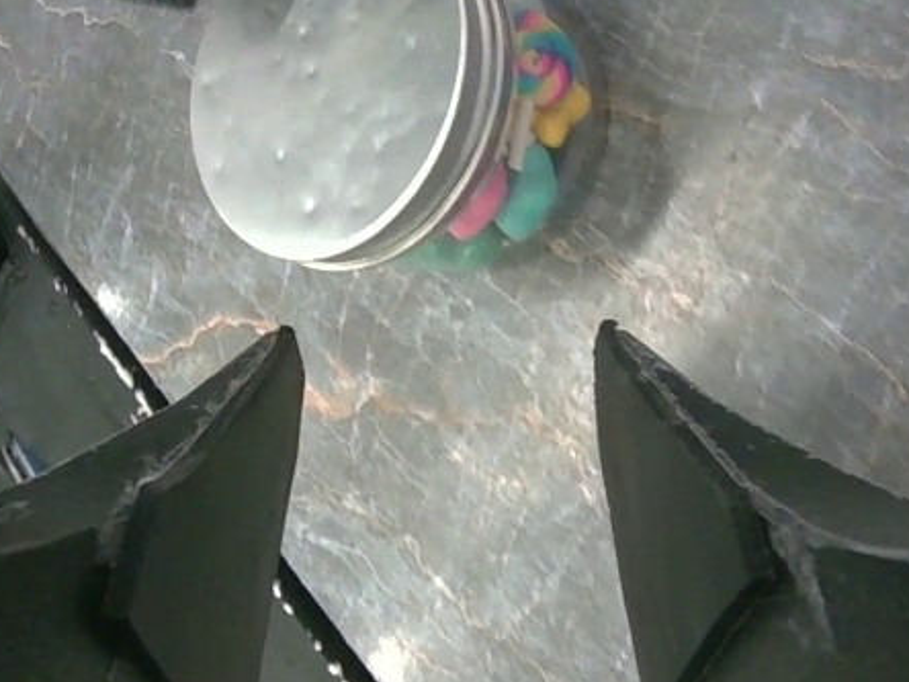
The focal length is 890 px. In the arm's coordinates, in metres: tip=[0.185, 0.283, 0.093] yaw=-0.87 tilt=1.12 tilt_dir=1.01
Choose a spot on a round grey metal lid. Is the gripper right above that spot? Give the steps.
Round grey metal lid: at (330, 62)
Going straight down, the gripper lands at: (631, 355)
Error right in the picture ≈ -0.042 m
Error up in the picture ≈ 0.063 m
Picture right, in the arm's axes = (cos(yaw), sin(yaw)) = (cos(-0.87), sin(-0.87)) = (0.645, -0.764)
Picture up, in the arm's axes = (-sin(yaw), cos(yaw)) = (0.764, 0.645)
Move = error right · picture right + error up · picture up = -0.042 · (0.645, -0.764) + 0.063 · (0.764, 0.645) = (0.021, 0.073) m
New position = tip + move = (0.185, 0.283) + (0.021, 0.073) = (0.206, 0.356) m
Distance to move = √(0.021² + 0.073²) = 0.076 m
Lined up (within 0.02 m)? 0.076 ≥ 0.02, so no
